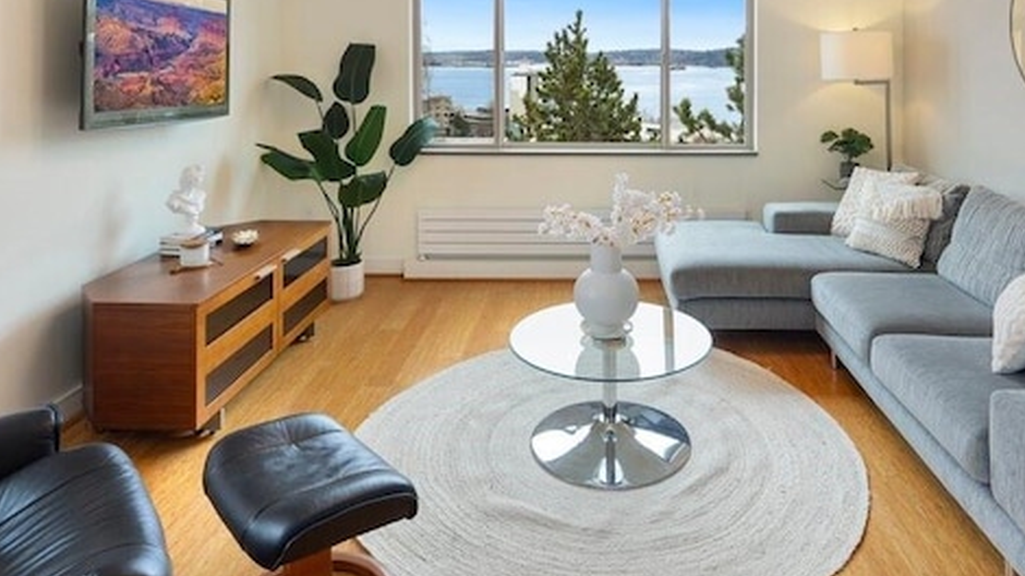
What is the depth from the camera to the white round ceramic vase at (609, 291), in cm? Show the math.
Opposite edges: (604, 243), (604, 340)
Physical span parallel to the image plane ≈ 35.6 cm
Span in the image = 340 - 243 = 97 px
Focal length ≈ 740 px
Distance from the camera = focal length × physical span / span in the image = 740 × 35.6 / 97 = 271.6 cm
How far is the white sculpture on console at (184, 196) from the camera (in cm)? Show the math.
Opposite edges: (188, 165), (188, 236)
Physical span parallel to the image plane ≈ 33.6 cm
Span in the image = 236 - 165 = 71 px
Distance from the camera = focal length × physical span / span in the image = 740 × 33.6 / 71 = 350.2 cm
